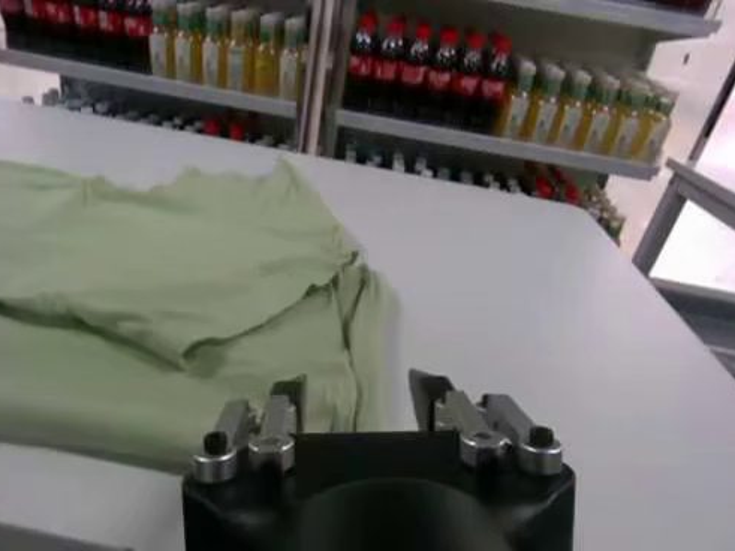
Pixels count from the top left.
Measured from the camera, the farther of pixel 187,406 and pixel 455,56 is pixel 455,56.
In this photo, of pixel 50,56 and pixel 18,184, the one closer to the camera is pixel 18,184.
Pixel 563,268 has a depth from the camera of 51.7 centimeters.
Pixel 171,71 is at a depth of 133.3 centimeters.
Seen from the camera, pixel 107,131 lies at a depth of 64.4 centimeters.
